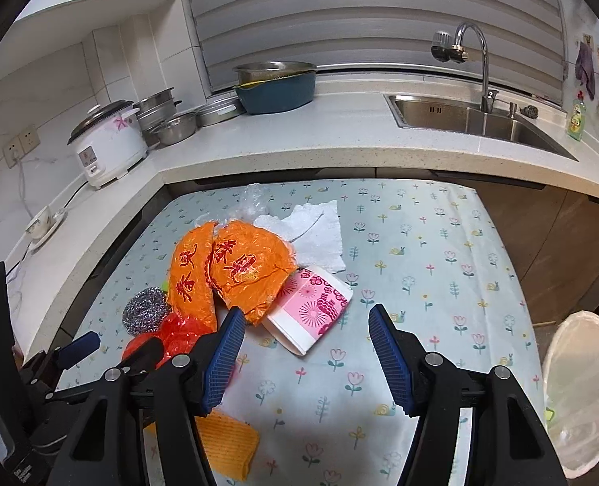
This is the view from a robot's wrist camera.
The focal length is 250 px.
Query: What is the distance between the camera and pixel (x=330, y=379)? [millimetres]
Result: 208 millimetres
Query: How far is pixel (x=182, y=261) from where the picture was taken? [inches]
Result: 11.2 inches
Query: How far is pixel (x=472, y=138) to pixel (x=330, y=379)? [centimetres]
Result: 52.2 centimetres
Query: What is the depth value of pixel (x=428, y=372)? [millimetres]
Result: 68 millimetres
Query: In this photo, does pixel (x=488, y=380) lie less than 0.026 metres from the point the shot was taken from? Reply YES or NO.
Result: NO
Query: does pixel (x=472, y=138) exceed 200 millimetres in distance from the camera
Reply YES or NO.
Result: YES
